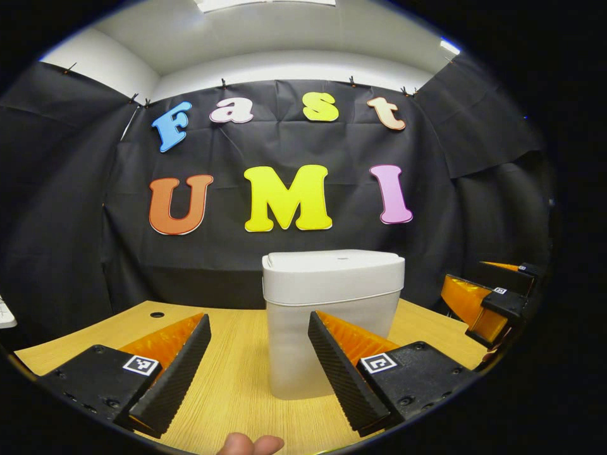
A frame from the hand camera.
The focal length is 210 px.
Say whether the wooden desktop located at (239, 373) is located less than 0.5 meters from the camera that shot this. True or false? True.
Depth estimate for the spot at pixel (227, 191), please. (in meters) The camera is 0.714 meters from the spot at pixel (227, 191).
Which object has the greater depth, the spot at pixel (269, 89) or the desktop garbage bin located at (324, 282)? The spot at pixel (269, 89) is more distant.
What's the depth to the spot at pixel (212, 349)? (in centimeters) Looks like 34.3 centimeters.
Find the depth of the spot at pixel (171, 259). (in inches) Roughly 24.7 inches from the viewpoint.
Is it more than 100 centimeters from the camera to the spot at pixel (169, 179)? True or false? False.
